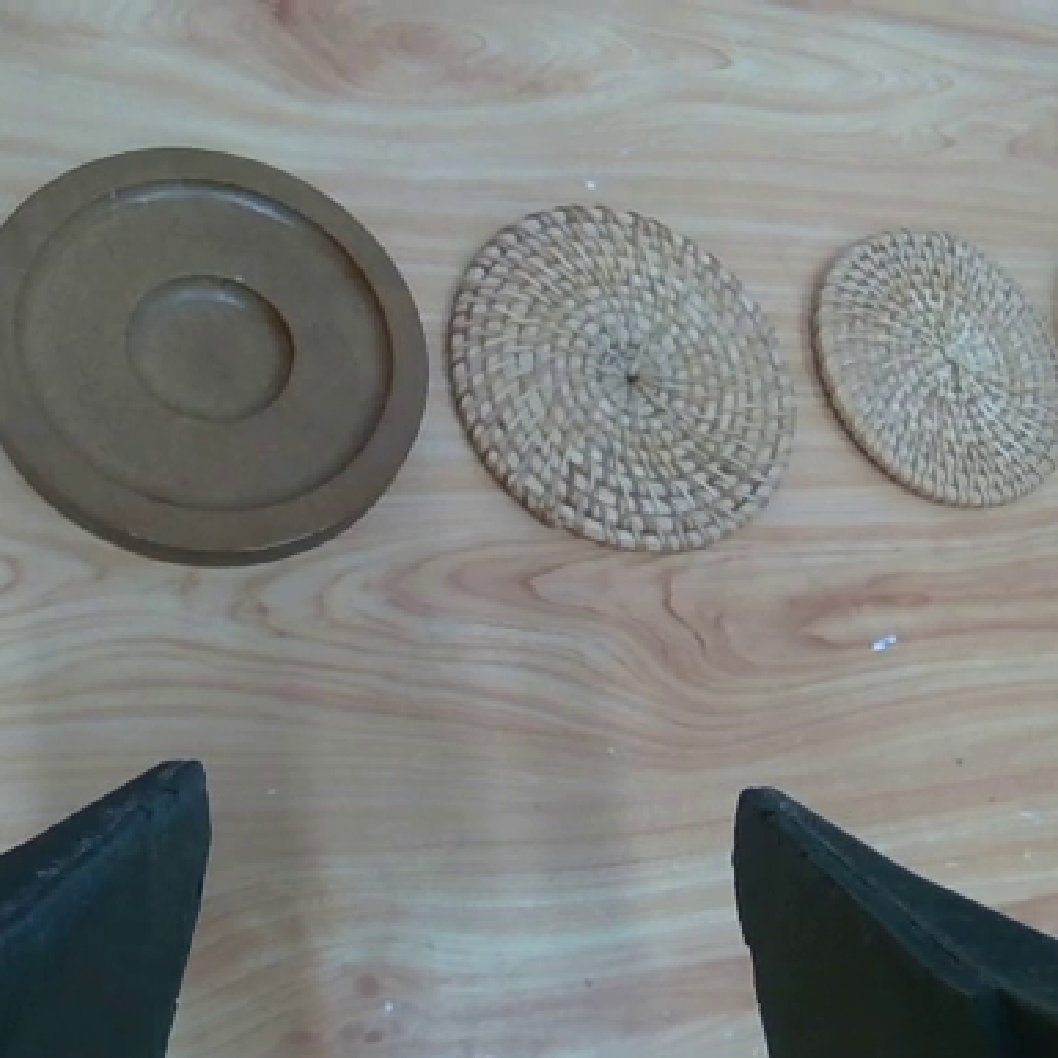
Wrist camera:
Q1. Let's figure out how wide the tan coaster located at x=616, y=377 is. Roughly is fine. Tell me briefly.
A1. The tan coaster located at x=616, y=377: about 11 centimeters.

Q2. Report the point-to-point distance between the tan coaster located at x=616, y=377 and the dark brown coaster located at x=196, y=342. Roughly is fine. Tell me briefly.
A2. They're about 12 centimeters apart.

